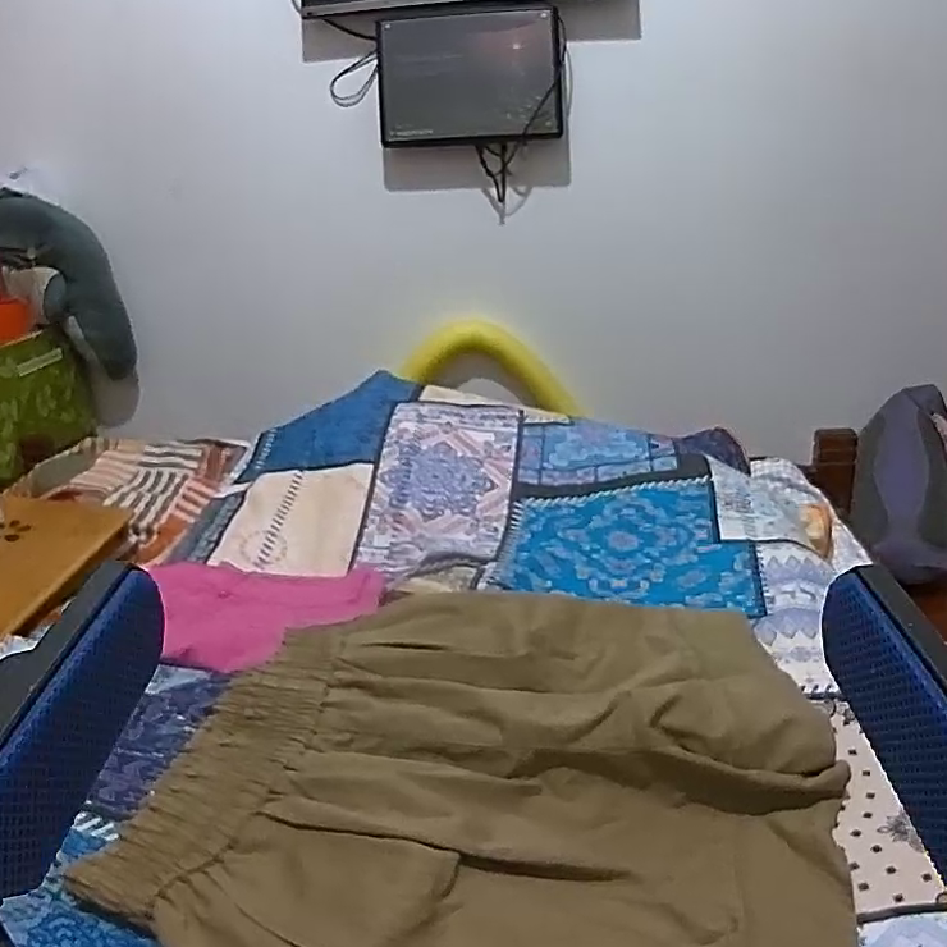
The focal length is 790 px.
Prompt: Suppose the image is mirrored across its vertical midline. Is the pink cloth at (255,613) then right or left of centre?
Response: Right

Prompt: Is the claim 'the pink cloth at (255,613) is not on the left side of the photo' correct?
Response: No

